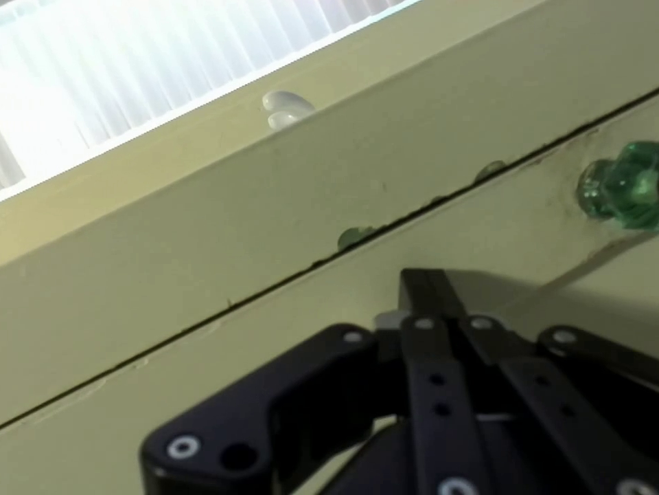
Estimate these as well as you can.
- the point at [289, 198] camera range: 158 mm.
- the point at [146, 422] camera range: 161 mm.
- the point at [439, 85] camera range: 161 mm.
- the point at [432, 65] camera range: 160 mm.
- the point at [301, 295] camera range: 163 mm.
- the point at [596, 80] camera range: 168 mm.
